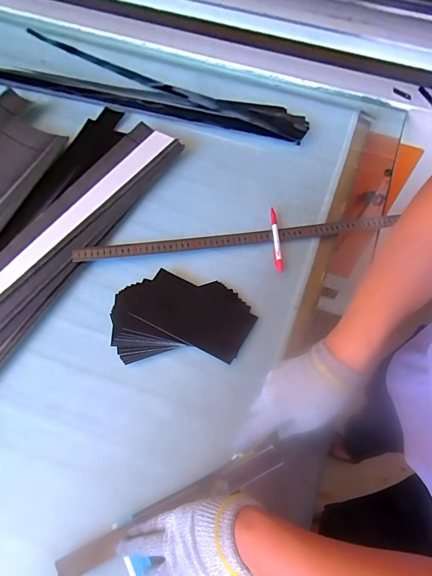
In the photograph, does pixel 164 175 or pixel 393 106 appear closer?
pixel 164 175

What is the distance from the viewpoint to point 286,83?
90.5 cm

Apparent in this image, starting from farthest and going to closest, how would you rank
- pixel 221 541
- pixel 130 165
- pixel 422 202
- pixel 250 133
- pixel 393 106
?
1. pixel 393 106
2. pixel 250 133
3. pixel 130 165
4. pixel 422 202
5. pixel 221 541

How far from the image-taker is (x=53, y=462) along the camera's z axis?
402 millimetres

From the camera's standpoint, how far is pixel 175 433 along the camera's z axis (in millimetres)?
419

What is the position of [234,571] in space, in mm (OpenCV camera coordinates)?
(17, 261, 250)

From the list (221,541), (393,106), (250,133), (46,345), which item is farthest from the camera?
(393,106)

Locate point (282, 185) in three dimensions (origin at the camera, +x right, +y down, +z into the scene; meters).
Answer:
(0.136, -0.187, 0.745)

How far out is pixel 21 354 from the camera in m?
0.492

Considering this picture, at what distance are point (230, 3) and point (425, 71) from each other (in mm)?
449

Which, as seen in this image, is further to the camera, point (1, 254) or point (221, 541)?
point (1, 254)

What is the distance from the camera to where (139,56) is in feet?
3.256

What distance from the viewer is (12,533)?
35.2 centimetres

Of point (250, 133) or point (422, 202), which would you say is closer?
point (422, 202)

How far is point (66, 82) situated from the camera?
90.7 centimetres

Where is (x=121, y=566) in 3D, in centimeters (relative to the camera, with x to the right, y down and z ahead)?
(-11.5, 33.5, 33.0)

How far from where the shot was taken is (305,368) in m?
0.327

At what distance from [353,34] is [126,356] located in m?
0.819

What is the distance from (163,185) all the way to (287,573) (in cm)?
64.6

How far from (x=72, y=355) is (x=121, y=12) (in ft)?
3.069

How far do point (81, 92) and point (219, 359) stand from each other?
2.381 ft

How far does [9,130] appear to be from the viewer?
772mm

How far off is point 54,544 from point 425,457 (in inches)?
17.94
